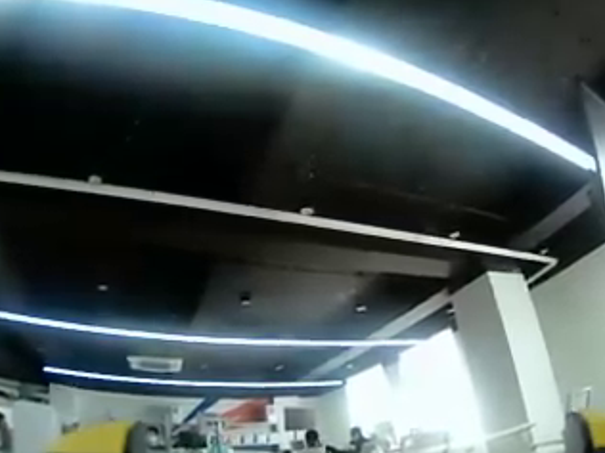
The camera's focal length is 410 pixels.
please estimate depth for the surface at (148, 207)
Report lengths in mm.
3199 mm
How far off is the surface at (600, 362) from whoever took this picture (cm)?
390.0 cm
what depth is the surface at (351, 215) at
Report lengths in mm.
3735 mm
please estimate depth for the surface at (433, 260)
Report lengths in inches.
170.6 in
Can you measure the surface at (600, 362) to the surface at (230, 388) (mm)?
5592 mm
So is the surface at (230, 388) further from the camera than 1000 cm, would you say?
no
